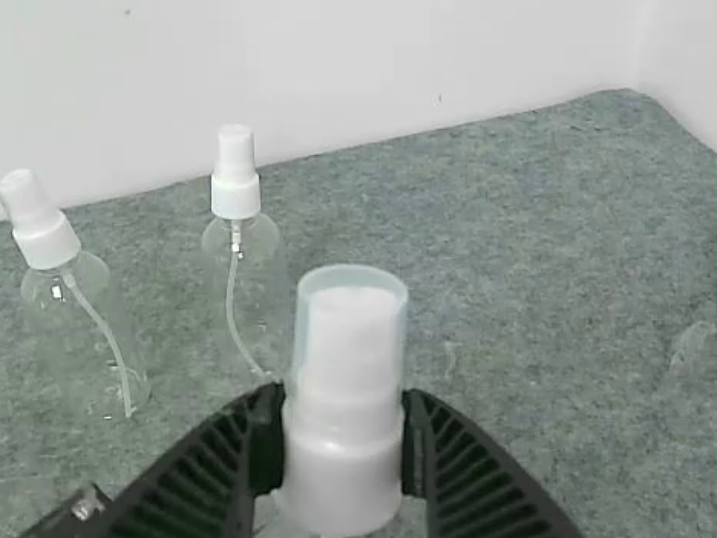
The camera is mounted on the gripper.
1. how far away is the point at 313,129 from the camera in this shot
about 0.493 m
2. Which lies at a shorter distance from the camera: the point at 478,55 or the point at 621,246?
the point at 621,246
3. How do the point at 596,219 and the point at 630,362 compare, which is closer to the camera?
the point at 630,362
